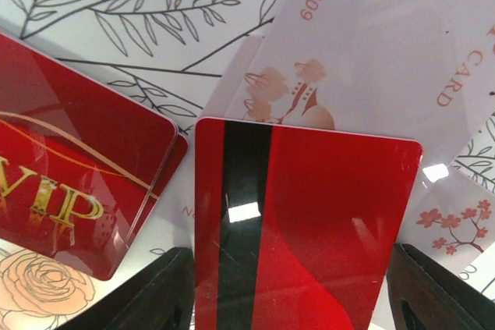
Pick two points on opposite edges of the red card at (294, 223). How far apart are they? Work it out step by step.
Physical size: about 5.4 cm
Opposite edges: (196, 223), (399, 223)
Size in the image = 399 - 196 = 203 px
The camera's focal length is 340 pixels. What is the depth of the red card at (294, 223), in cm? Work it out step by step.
Distance from the camera = focal length * physical size / size in the image = 340 * 5.4 / 203 = 9.0 cm
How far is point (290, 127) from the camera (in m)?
0.079
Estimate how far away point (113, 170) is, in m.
0.083
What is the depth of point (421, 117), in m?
0.079
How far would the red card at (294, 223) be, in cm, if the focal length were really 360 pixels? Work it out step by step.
Distance from the camera = focal length * physical size / size in the image = 360 * 5.4 / 203 = 9.6 cm
